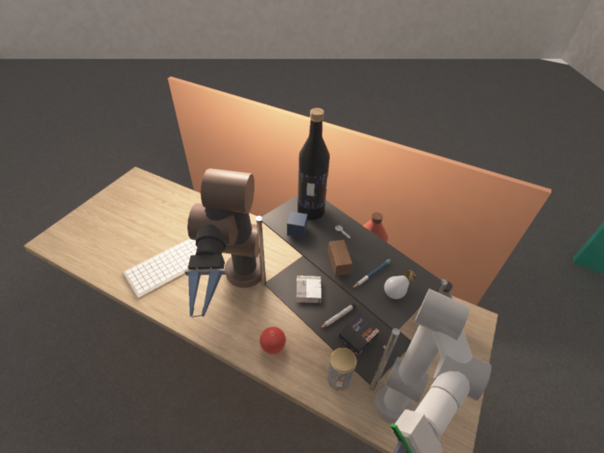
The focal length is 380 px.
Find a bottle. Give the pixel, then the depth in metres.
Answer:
[313, 170], 0.897 metres

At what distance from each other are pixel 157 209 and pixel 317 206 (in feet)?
2.545

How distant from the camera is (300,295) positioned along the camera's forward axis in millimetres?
1170

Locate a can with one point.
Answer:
[341, 368]

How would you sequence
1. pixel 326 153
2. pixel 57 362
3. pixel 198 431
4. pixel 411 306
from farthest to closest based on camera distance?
pixel 57 362 → pixel 198 431 → pixel 326 153 → pixel 411 306

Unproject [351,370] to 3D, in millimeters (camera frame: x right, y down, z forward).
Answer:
(122, 353, 922)

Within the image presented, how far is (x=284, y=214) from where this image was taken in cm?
103.2

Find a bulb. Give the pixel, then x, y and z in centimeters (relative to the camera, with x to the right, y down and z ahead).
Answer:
[399, 285], at (21.1, 12.8, 81.8)

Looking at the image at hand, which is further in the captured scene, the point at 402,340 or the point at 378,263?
the point at 402,340

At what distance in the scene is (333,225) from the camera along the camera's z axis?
1007 mm

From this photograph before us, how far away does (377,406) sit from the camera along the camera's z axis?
949 millimetres

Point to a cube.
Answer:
[297,224]

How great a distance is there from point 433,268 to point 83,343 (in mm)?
1643

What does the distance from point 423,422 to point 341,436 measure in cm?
107.9

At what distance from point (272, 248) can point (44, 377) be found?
122.0cm

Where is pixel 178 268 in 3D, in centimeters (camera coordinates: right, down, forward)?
(-41.3, 14.0, 125.5)

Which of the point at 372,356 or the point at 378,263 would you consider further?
the point at 372,356

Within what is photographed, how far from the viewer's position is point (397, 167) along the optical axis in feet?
4.535

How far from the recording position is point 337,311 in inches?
45.93

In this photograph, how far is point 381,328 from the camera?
3.704ft

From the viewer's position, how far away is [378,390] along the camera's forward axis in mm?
976
